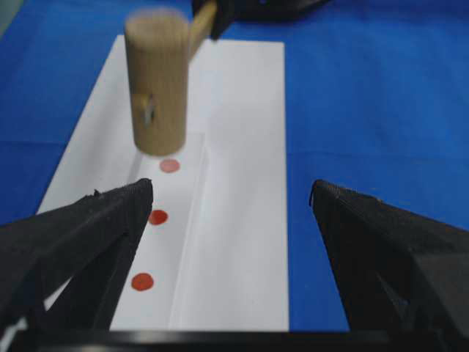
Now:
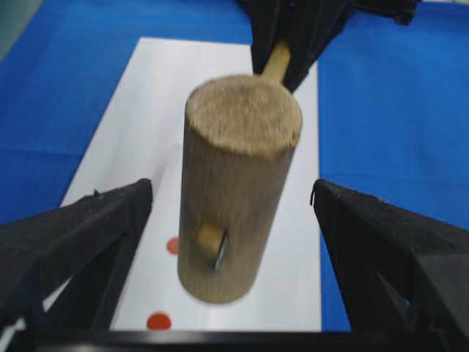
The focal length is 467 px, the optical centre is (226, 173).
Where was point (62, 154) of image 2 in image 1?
[47, 144]
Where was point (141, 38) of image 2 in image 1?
[118, 36]
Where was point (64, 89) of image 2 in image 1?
[46, 84]
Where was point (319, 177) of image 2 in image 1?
[286, 156]
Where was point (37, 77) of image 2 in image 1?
[20, 74]
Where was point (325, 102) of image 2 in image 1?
[291, 89]
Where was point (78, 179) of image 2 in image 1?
[63, 166]
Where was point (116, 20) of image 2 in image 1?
[93, 19]
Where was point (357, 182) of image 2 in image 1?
[321, 160]
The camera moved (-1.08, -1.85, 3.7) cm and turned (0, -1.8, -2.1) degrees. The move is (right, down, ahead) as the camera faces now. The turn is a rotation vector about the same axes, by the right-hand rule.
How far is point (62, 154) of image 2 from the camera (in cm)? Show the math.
Match in image 1: (47, 144)
Lens distortion: small
With the camera's turn undone = (47, 144) rotated by (0, 1.8, 2.1) degrees = (65, 138)
Shift in y = 138 - 154 = -16 px
Pixels from centre = 138 - 173 = -35 px
Depth = (focal length × move down - pixels from centre × move ahead) / shift = (467 × (-1.85) - (-35) × 3.7) / (-16) = (-863.95 - (-129.5)) / (-16) = -734.45 / (-16) = 45.9 cm
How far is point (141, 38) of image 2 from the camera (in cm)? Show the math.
Match in image 1: (118, 36)
Lens distortion: small
With the camera's turn undone = (118, 36) rotated by (0, 1.8, 2.1) degrees = (138, 33)
Shift in y = 33 - 38 = -5 px, too small to triangulate
Depth ≈ 60.1 cm
